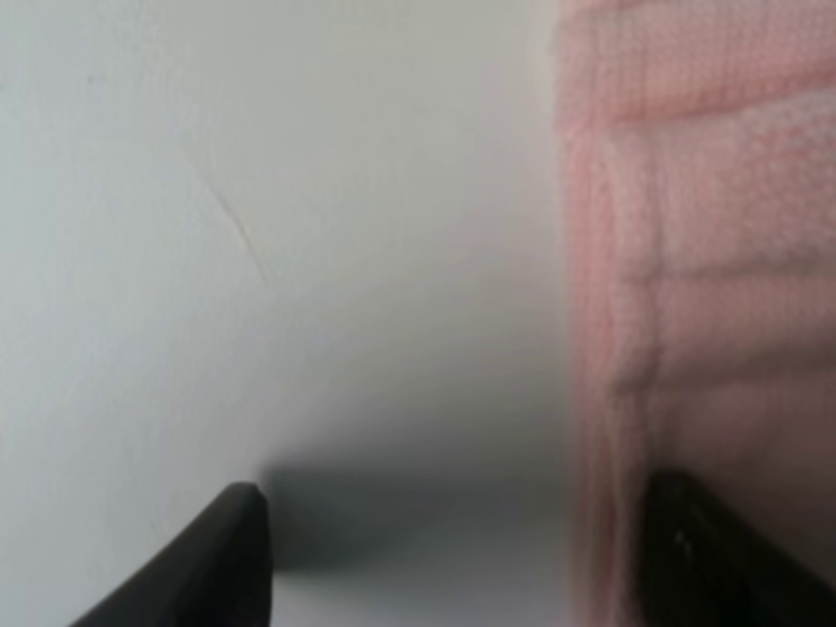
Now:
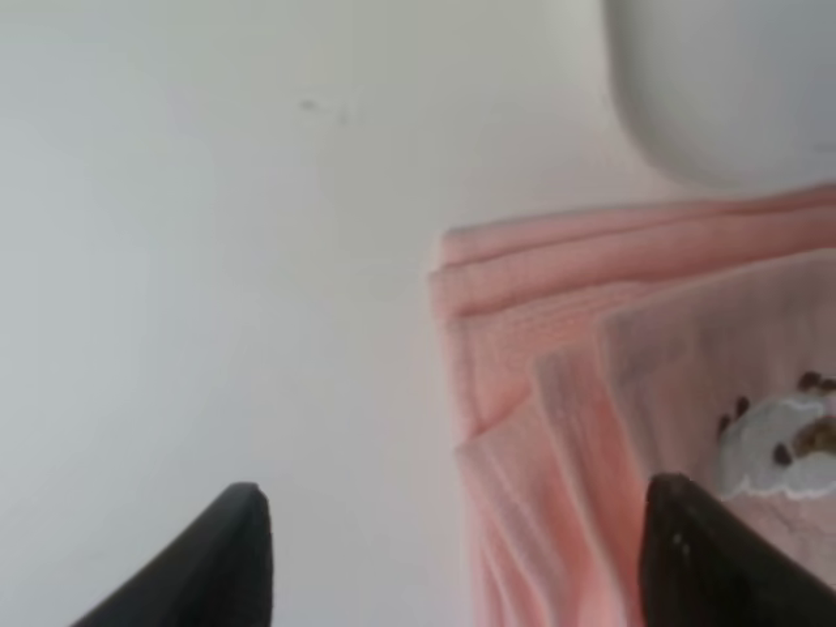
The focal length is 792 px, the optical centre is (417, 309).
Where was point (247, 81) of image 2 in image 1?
out of view
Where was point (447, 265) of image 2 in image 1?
out of view
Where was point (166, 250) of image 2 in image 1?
out of view
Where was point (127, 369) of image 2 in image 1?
out of view
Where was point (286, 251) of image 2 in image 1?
out of view
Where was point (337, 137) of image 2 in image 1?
out of view
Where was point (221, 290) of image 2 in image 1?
out of view
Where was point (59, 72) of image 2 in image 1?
out of view
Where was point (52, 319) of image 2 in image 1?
out of view
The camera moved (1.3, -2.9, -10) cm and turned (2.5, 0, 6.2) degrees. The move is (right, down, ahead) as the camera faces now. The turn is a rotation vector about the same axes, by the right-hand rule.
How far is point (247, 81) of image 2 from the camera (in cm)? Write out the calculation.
In image 1: out of view, so can't triangulate
Depth: about 18.1 cm
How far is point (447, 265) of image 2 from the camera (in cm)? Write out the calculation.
In image 1: out of view, so can't triangulate
Depth: about 19.5 cm
